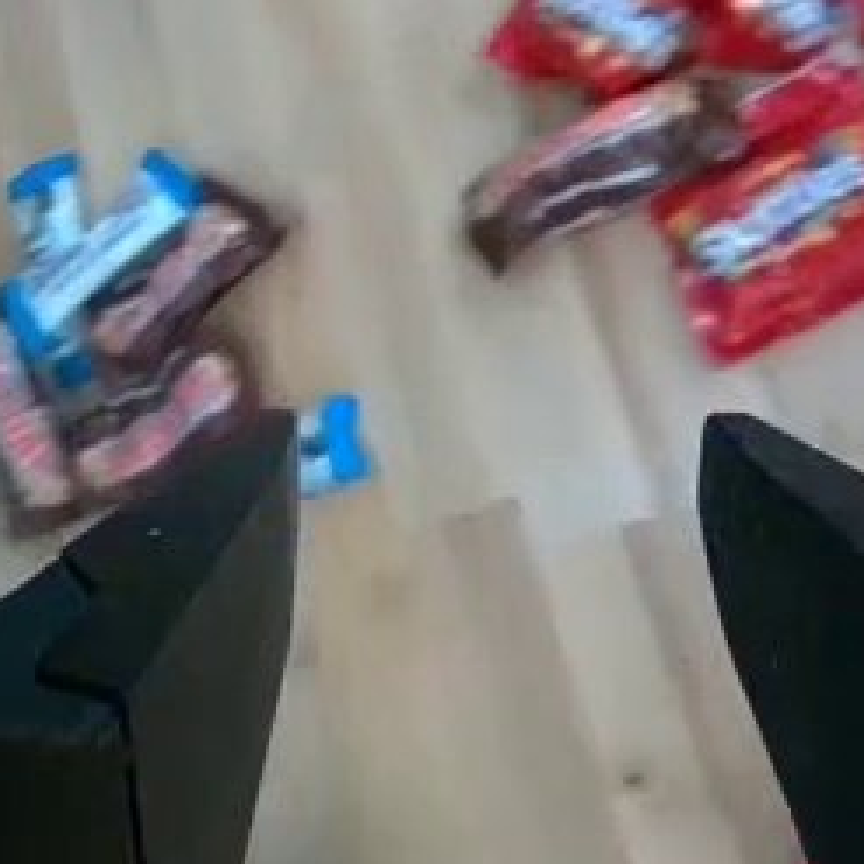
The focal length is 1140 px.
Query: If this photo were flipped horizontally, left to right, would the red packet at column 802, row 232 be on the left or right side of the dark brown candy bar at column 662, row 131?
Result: Left
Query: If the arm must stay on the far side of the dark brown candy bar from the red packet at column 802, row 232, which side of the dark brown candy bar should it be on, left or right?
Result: Left
